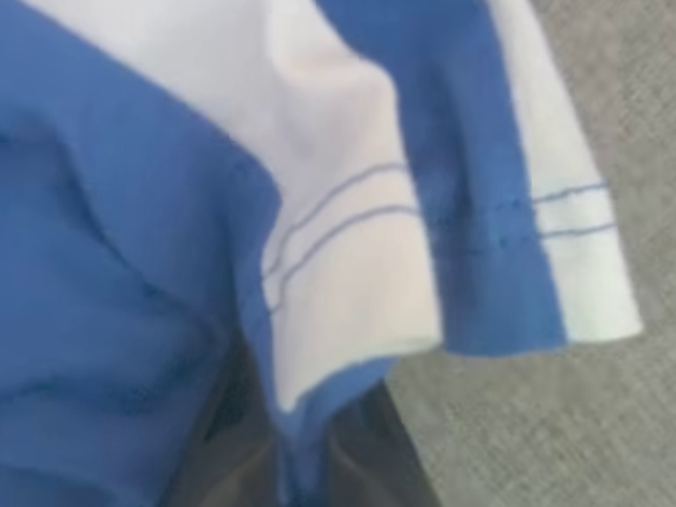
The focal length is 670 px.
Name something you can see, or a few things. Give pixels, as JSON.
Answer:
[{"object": "leg hem", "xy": [354, 258]}]

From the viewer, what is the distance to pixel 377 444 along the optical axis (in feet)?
0.259

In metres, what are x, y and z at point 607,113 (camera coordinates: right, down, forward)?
(0.049, -0.025, 0.127)

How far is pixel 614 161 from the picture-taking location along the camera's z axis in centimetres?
12.7

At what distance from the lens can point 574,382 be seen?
12.5 cm

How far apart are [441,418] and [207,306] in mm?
47

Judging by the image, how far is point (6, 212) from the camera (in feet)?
0.355

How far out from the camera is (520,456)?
123 millimetres

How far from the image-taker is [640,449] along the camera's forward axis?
0.126 m

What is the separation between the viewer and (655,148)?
0.421 ft

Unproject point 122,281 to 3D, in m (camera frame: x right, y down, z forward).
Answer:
(-0.036, 0.005, 0.109)

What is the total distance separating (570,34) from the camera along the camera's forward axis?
0.127 meters
